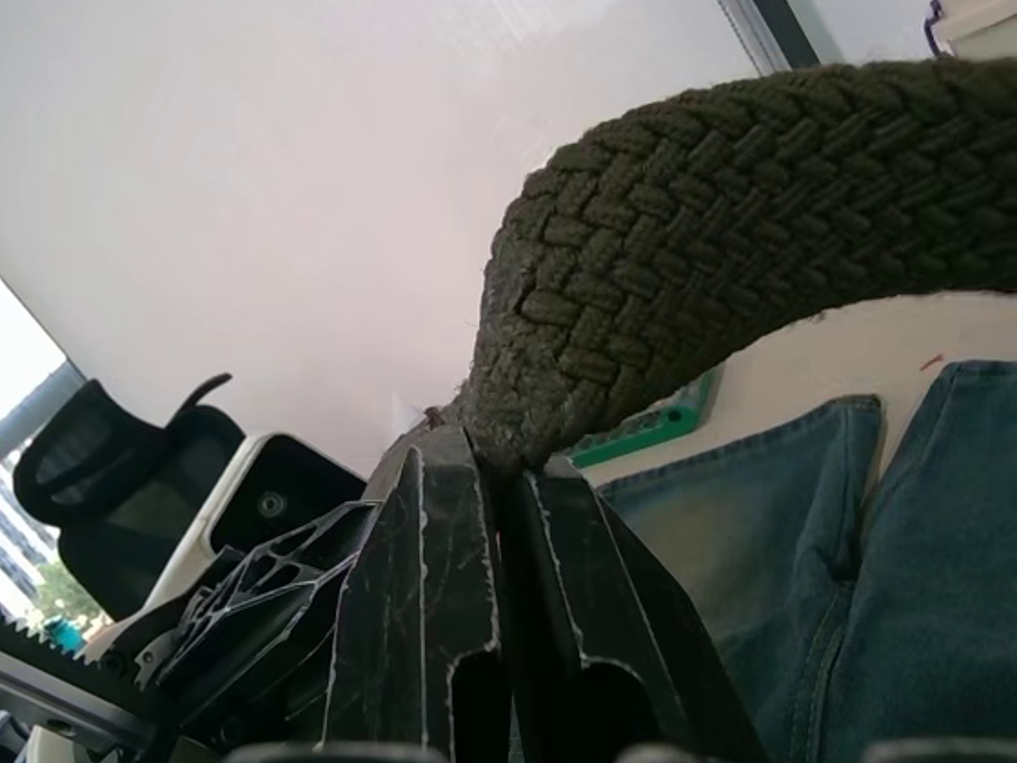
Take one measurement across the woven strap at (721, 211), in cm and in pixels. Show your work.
True size ≈ 3.0 cm
Edges: (680, 94), (765, 334)
Size in the image = sqrt((765 - 680)^2 + (334 - 94)^2) = 255 px
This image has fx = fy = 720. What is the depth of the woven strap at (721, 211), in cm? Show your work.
Depth = focal length * true size / size in the image = 720 * 3.0 / 255 = 8.5 cm
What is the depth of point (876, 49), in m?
0.652
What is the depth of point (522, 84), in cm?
85.7
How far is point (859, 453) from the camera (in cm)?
37.8
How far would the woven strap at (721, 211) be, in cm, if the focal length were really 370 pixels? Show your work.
Depth = focal length * true size / size in the image = 370 * 3.0 / 255 = 4.4 cm
